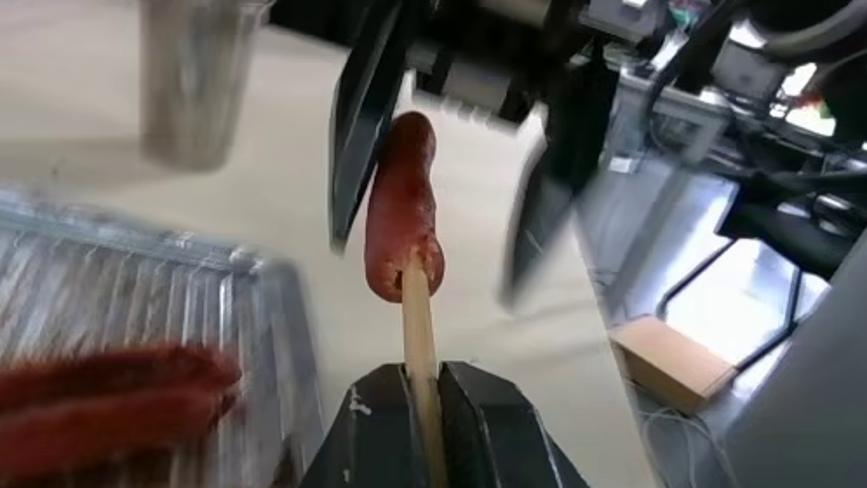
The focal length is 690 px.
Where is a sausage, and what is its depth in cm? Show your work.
Position in the image: (403, 203)
Edges: (369, 210), (433, 205)
Span in the image = √((433 - 369)² + (210 - 205)²) = 64 px
Real span ≈ 1.5 cm
Depth = focal length · real span / span in the image = 690 · 1.5 / 64 = 16.2 cm
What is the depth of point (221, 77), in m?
0.350
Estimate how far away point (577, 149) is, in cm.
16.6
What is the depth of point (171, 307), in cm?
23.4
